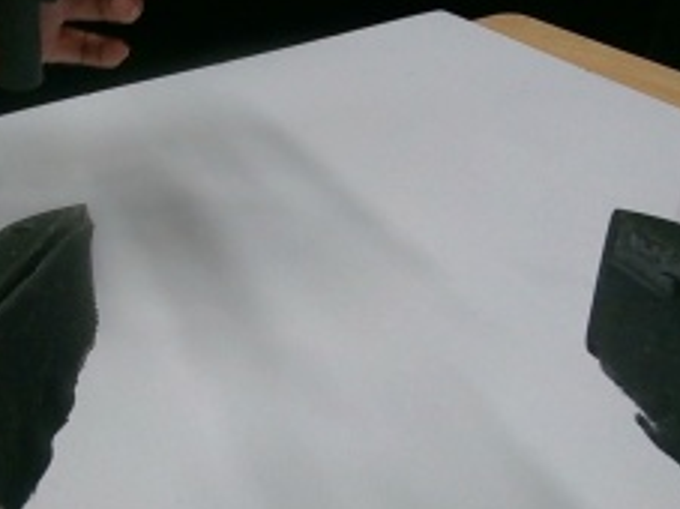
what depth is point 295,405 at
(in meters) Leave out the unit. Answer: 0.287
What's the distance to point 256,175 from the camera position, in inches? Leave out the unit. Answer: 17.2
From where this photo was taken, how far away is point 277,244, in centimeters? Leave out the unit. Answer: 37.7
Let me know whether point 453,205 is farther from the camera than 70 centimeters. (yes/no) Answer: No.
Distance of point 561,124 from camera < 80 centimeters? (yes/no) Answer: Yes.
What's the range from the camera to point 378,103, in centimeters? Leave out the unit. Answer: 51.6
